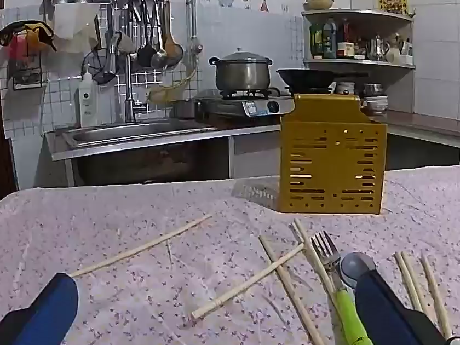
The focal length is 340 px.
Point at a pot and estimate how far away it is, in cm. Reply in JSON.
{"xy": [242, 71], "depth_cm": 138.7}
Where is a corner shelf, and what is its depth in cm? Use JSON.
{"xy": [360, 41], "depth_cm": 192.6}
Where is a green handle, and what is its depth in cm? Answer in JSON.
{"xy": [340, 298], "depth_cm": 25.4}
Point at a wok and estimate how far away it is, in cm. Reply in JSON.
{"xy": [310, 78], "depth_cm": 158.8}
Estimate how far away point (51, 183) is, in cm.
145.7
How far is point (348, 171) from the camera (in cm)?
44.3
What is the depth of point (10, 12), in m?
1.16
